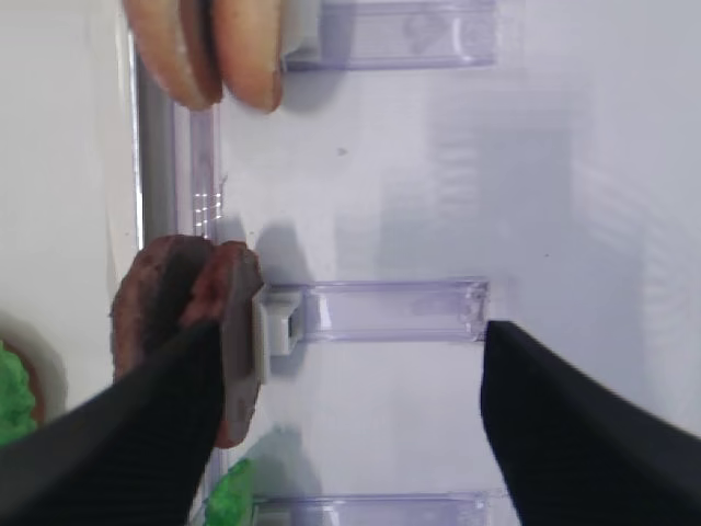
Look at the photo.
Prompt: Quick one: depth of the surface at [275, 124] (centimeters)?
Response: 29.1 centimeters

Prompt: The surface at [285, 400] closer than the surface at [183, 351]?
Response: No

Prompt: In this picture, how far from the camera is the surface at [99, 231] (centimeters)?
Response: 30.1 centimeters

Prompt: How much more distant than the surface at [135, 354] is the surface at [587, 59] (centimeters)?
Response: 6.6 centimeters

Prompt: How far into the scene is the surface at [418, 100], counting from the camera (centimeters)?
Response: 28.7 centimeters

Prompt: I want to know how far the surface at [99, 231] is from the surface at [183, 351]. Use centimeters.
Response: 23.0 centimeters

